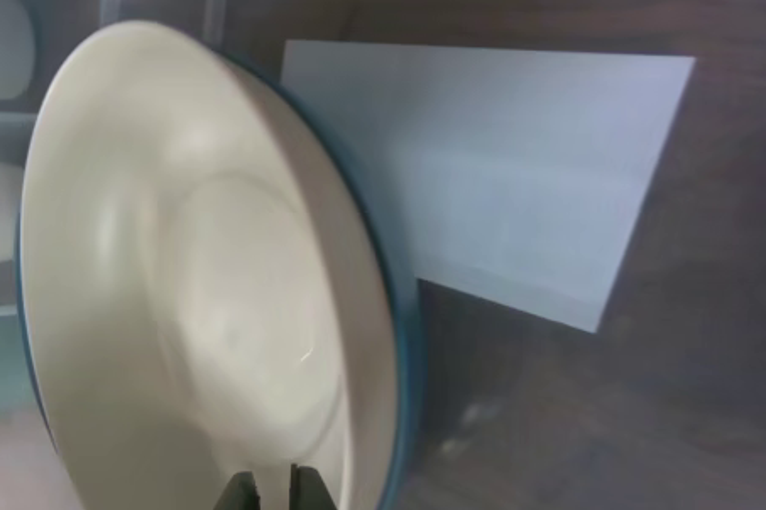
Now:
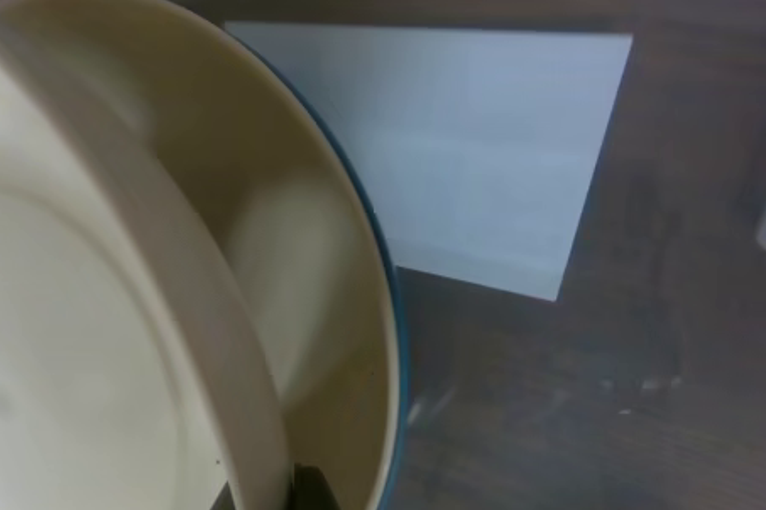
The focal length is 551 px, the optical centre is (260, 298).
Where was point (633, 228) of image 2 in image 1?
[680, 264]
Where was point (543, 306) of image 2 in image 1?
[580, 336]
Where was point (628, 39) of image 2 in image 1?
[686, 63]
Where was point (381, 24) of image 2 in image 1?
[430, 44]
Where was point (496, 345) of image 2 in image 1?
[530, 369]
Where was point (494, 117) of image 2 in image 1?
[539, 140]
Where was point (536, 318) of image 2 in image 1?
[572, 347]
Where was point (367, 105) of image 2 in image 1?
[414, 124]
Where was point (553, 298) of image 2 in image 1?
[591, 328]
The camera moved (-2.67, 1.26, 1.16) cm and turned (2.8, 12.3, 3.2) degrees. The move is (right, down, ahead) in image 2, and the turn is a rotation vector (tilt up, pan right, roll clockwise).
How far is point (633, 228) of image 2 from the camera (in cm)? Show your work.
Match in image 1: (680, 264)
Lens distortion: small
Corrected for the turn = (680, 264) rotated by (-2.8, -12.3, -3.2) degrees = (515, 276)
Shift in x = 515 - 633 = -118 px
Pixels from centre = 515 - 260 = 255 px
Depth = (focal length · move right - pixels from centre · move ahead) / shift = (551 · (-2.67) - 255 · 1.16) / (-118) = (-1471.17 - 295.8) / (-118) = -1766.97 / (-118) = 15.0 cm
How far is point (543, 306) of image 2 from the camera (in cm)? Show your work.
Match in image 1: (580, 336)
Lens distortion: small
Corrected for the turn = (580, 336) rotated by (-2.8, -12.3, -3.2) degrees = (440, 345)
Shift in x = 440 - 543 = -103 px
Pixels from centre = 440 - 260 = 180 px
Depth = (focal length · move right - pixels from centre · move ahead) / shift = (551 · (-2.67) - 180 · 1.16) / (-103) = (-1471.17 - 208.8) / (-103) = -1679.97 / (-103) = 16.3 cm
